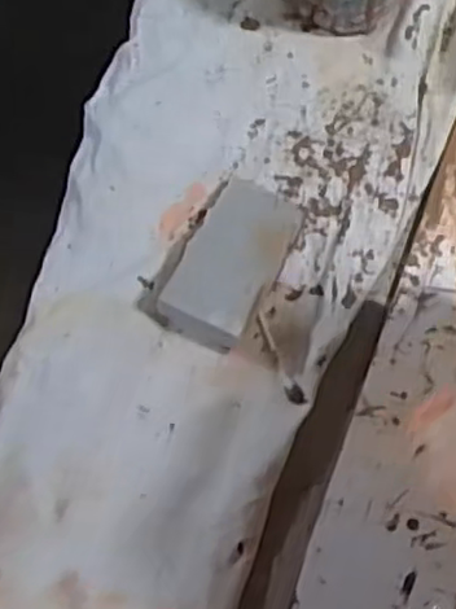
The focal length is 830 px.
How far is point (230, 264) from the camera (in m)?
0.36
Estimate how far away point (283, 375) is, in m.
0.37
